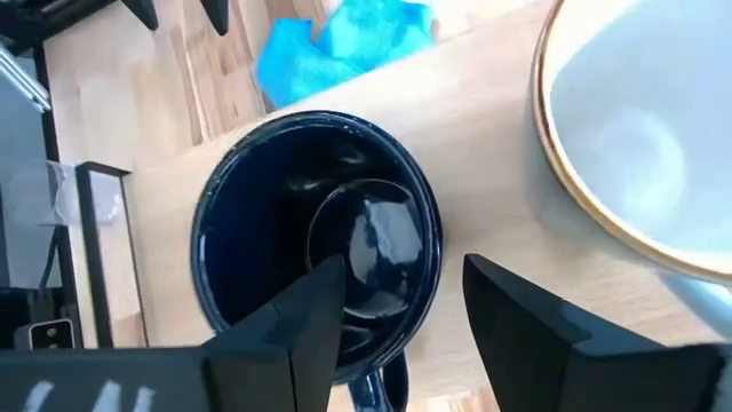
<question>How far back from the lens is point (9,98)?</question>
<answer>Point (9,98) sits about 53 cm away.</answer>
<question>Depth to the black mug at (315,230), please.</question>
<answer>20 cm from the camera.</answer>
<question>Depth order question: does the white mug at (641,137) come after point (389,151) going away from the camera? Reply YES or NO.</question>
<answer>YES</answer>
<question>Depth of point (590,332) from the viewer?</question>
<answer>The camera is 6 cm from point (590,332).</answer>
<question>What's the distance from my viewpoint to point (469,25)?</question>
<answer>About 37 cm from the camera.</answer>
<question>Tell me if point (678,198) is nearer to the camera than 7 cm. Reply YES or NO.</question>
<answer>NO</answer>
